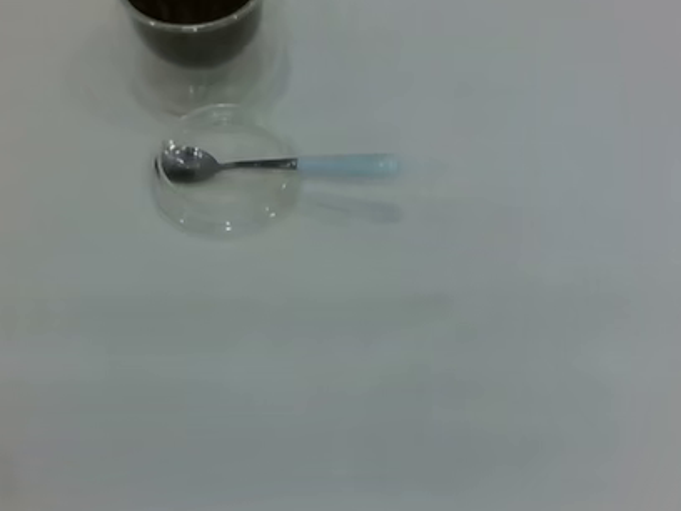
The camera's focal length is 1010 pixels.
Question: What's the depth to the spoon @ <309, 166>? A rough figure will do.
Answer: 60cm

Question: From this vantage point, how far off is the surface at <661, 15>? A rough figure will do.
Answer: 66cm

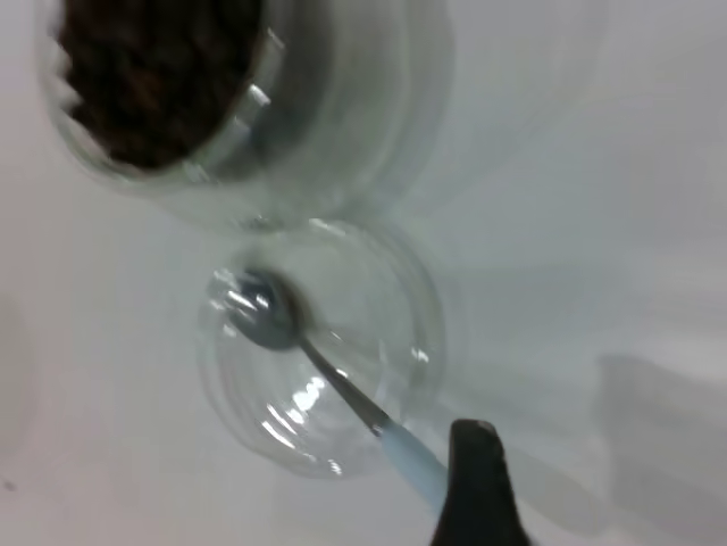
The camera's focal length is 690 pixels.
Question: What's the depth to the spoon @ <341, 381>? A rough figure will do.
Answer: 25cm

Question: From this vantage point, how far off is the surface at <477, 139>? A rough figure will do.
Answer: 22cm

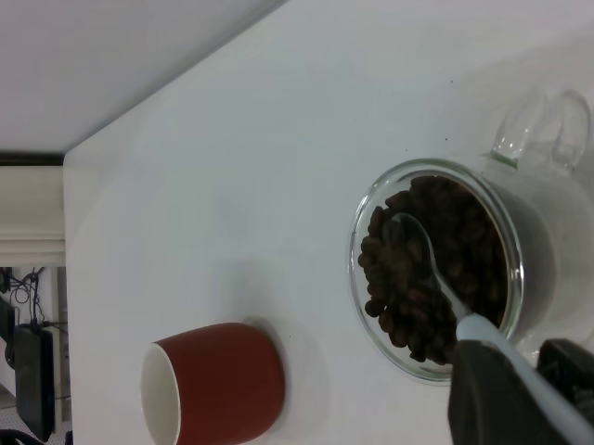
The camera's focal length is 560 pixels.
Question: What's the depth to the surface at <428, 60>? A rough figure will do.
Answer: 31cm

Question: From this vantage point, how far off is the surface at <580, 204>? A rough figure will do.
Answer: 25cm

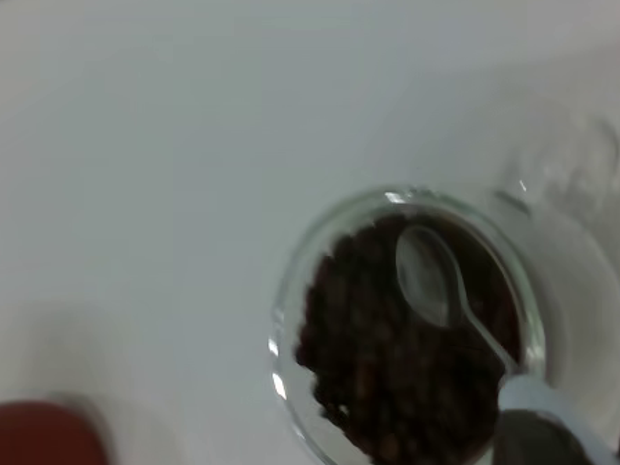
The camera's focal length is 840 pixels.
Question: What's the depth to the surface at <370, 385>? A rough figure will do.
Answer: 24cm

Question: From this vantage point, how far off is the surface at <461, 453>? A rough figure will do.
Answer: 22cm

